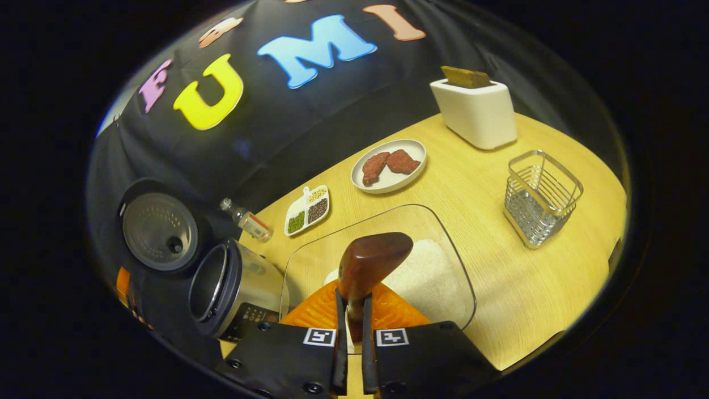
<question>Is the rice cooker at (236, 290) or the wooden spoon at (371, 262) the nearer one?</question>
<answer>the wooden spoon</answer>
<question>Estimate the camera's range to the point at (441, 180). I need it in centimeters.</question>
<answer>34.5 cm</answer>
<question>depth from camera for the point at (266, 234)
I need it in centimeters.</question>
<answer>52.3 cm</answer>
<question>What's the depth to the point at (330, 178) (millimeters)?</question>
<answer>613 mm</answer>
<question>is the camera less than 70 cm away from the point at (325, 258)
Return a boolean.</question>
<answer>true</answer>
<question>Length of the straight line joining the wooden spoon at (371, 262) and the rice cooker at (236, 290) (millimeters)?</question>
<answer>234 mm</answer>
